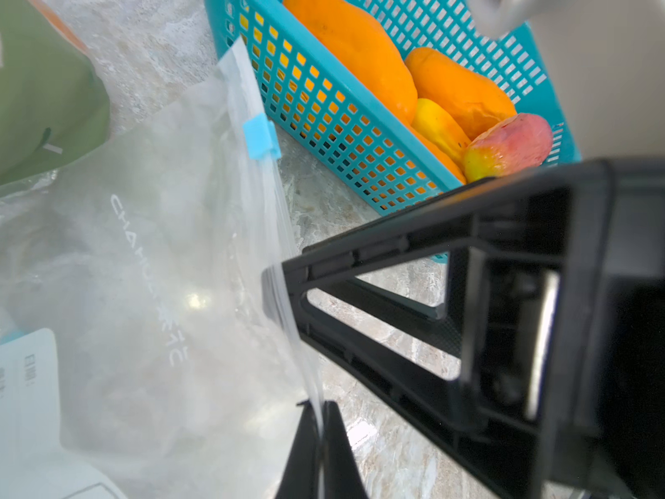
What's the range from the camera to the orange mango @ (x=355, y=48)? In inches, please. Maybe 9.6 inches.
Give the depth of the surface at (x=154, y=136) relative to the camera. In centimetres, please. Maybe 20.7 centimetres.
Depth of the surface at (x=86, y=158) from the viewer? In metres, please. Around 0.182 metres.
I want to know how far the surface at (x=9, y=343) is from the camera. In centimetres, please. It's 14.6 centimetres away.
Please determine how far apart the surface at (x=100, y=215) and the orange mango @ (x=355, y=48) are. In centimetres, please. Roughly 23.3 centimetres.
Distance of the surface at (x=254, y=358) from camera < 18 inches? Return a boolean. true
